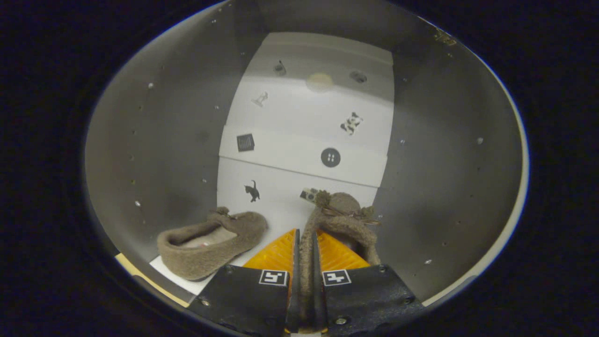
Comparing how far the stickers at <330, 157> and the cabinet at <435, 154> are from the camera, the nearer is the cabinet.
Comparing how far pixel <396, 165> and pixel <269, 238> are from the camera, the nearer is pixel <396, 165>.
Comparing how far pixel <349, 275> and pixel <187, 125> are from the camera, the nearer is pixel <349, 275>.
